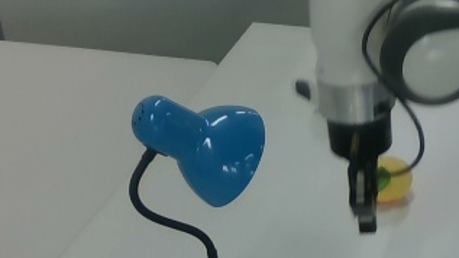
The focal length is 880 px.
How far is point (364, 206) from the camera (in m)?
1.034
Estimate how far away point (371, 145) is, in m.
1.008
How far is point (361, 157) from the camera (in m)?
1.015
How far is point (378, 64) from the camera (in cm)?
94.8
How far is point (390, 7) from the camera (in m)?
0.919
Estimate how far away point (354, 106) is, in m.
0.968
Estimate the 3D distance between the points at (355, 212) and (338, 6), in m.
0.257
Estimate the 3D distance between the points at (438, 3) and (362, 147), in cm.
20.7
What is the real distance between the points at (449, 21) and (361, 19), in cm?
11.5
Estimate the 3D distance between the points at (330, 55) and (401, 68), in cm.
12.0
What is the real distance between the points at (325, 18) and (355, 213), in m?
0.249
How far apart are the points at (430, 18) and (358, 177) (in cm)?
24.6
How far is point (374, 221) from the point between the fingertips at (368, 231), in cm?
2.3
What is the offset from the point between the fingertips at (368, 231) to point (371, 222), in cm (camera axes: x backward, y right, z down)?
2.6, 0.0, -1.0
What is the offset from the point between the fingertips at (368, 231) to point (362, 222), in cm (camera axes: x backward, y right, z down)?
2.4, -1.0, -1.0
